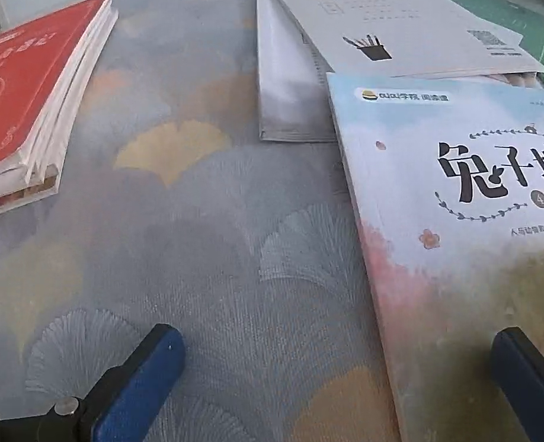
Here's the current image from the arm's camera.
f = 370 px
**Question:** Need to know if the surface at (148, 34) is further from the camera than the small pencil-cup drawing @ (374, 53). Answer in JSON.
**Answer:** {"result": true}

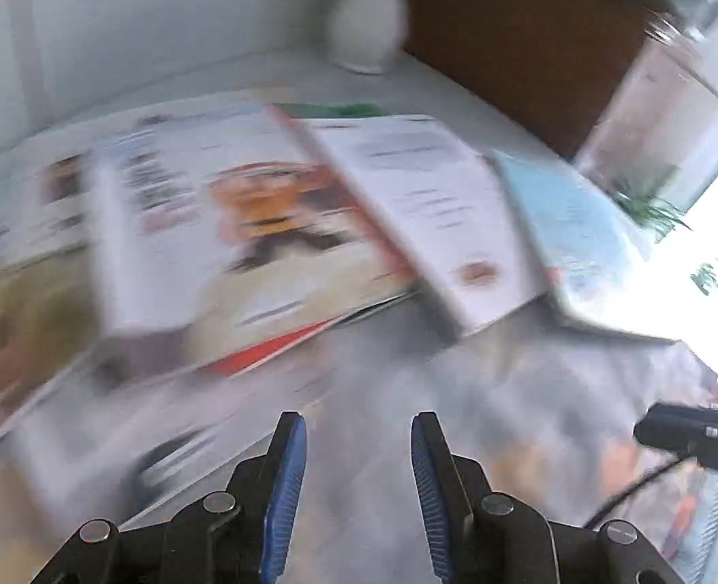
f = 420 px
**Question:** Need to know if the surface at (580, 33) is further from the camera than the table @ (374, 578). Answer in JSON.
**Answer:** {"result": true}

